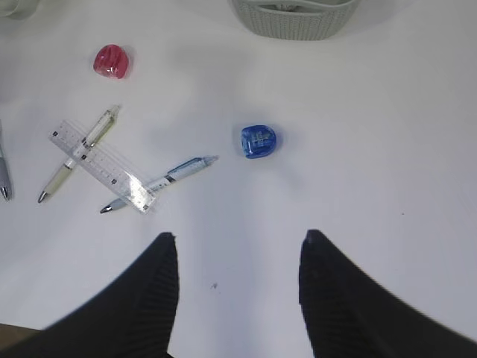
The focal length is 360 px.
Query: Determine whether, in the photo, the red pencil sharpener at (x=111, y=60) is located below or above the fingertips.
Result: above
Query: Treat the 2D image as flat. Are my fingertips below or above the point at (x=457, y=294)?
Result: above
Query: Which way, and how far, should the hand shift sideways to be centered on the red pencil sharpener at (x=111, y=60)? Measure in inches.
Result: 6 left
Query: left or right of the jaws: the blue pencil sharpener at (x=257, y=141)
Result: right
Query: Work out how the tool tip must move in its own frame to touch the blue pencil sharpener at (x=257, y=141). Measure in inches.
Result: 1 right, 3 down, 12 forward
